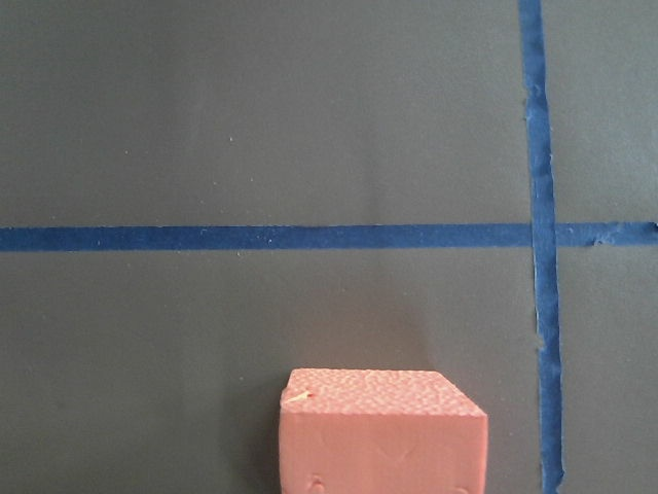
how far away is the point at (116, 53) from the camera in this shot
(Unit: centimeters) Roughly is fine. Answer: It's 20 cm away.
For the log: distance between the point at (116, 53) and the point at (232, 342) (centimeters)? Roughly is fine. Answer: Around 13 cm.
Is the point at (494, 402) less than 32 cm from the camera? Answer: yes
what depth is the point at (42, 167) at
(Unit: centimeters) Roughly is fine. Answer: 20 cm from the camera.
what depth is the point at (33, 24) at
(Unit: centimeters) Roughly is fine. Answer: It's 20 cm away.
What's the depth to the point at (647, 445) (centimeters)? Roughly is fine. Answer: Roughly 19 cm.
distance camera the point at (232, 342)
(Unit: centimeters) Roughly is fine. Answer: The depth is 19 cm.
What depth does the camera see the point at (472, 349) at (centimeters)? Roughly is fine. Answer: The camera is 19 cm from the point at (472, 349).
